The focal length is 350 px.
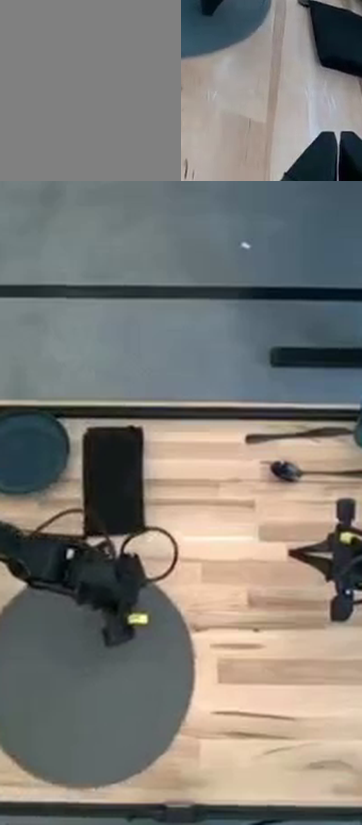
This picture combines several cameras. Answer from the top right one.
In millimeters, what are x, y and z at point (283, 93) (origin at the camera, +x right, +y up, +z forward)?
(13, -3, 350)

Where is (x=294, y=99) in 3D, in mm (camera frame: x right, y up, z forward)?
(24, -9, 350)

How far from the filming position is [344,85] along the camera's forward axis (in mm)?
398

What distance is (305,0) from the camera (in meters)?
0.488

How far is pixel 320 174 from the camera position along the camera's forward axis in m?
0.074

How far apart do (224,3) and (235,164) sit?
8.08 inches

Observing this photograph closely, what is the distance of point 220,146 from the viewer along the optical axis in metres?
0.282

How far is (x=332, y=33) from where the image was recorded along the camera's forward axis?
1.440 ft

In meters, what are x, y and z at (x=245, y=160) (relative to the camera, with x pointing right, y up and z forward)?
(-0.020, -0.056, 0.283)

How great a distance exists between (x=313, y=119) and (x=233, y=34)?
126 mm

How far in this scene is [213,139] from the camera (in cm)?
28.3

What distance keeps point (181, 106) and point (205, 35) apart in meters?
0.095

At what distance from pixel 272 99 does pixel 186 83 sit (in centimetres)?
8.1

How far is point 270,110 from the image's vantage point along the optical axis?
1.078ft

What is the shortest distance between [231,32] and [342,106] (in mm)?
144

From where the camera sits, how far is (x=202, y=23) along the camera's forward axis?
0.368m

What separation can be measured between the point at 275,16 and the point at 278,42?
0.048m

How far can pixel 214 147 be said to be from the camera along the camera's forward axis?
279 millimetres
